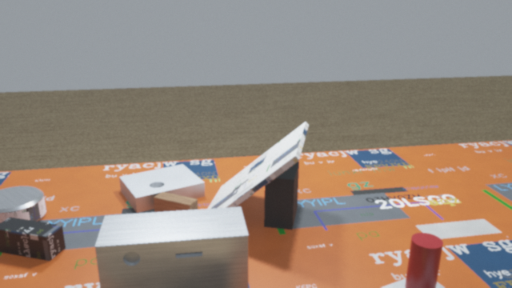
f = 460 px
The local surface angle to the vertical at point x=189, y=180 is 90 deg.
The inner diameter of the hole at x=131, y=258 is 1.5 centimeters.
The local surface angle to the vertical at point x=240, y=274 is 0 deg.
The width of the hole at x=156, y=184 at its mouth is 2.4 centimeters.
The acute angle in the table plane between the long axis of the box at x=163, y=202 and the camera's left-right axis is 24 deg.
